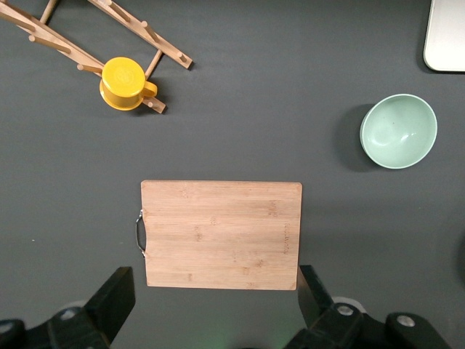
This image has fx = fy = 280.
**Question:** Point to a cutting board.
**Answer:** x=221, y=235

